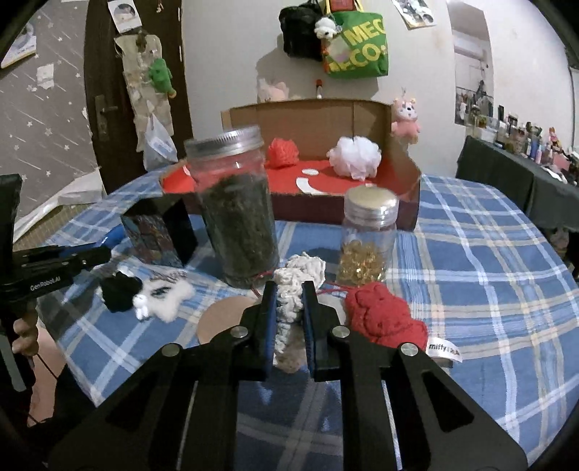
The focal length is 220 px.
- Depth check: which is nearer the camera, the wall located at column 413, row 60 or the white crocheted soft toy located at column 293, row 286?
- The white crocheted soft toy.
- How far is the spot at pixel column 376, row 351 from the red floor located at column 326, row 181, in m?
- 0.332 meters.
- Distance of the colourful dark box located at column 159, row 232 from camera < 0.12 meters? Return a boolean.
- False
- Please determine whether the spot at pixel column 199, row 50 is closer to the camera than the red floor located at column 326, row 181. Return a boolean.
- False
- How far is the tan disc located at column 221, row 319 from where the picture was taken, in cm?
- 15.4 centimeters.
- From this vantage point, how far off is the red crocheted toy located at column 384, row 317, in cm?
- 11.9 centimeters.
